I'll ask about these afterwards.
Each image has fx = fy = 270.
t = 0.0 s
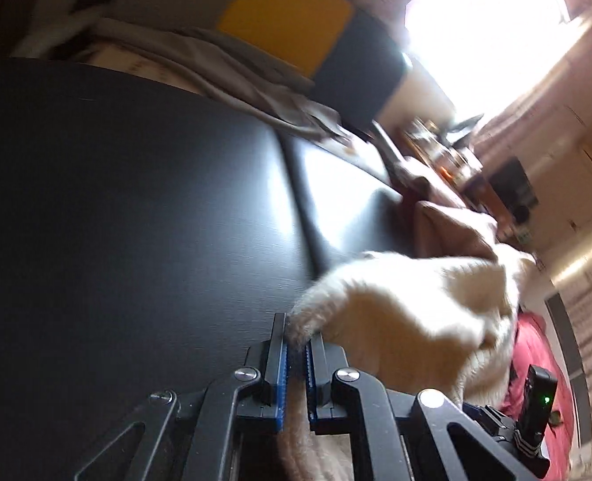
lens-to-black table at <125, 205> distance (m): 0.217
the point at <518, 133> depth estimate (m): 1.359
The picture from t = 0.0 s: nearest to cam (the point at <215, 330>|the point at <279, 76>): point at <215, 330>
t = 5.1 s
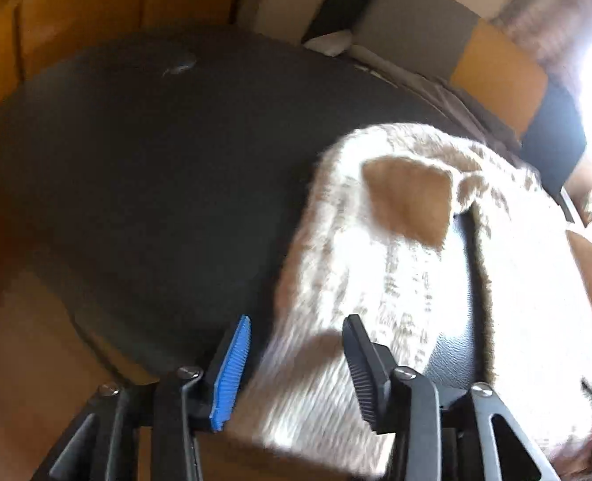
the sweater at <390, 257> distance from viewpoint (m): 0.171
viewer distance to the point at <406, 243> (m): 0.182
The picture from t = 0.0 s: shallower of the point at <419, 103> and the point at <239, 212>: point at <239, 212>
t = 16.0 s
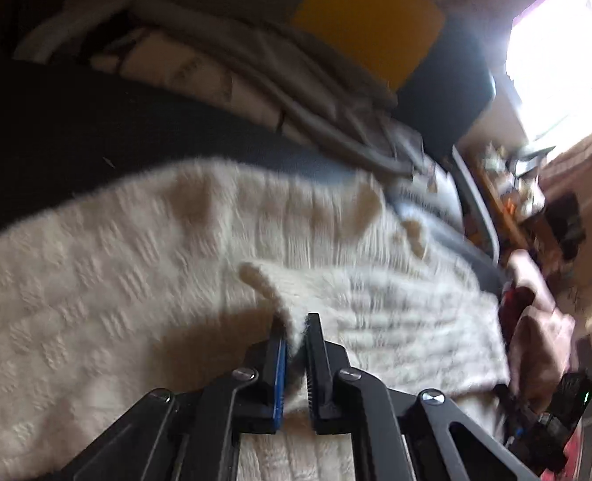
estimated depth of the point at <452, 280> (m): 0.311
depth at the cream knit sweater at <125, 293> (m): 0.119
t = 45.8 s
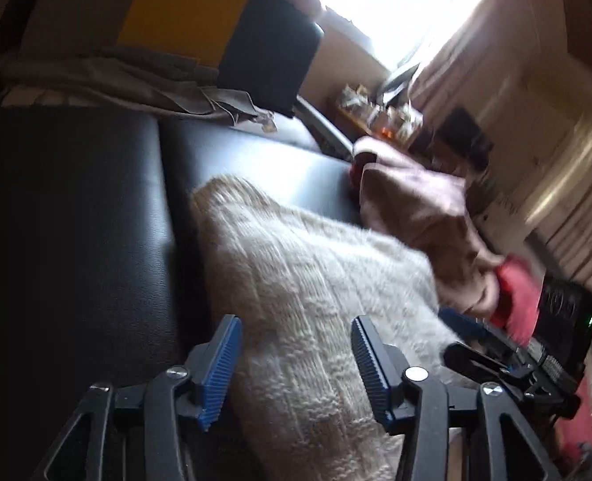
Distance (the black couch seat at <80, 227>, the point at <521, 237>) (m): 3.248
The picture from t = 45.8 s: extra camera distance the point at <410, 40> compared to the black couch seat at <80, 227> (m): 1.198
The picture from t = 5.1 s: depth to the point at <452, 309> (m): 0.174
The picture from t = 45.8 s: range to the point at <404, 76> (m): 1.463
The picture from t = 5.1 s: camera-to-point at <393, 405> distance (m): 0.067
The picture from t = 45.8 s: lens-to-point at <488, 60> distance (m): 1.476
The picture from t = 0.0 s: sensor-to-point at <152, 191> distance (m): 0.245
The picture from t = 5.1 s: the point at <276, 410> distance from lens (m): 0.107
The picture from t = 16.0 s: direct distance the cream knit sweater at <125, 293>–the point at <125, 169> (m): 0.102
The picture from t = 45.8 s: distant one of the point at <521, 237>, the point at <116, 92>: point at <521, 237>
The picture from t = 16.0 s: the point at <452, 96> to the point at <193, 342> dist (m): 1.017
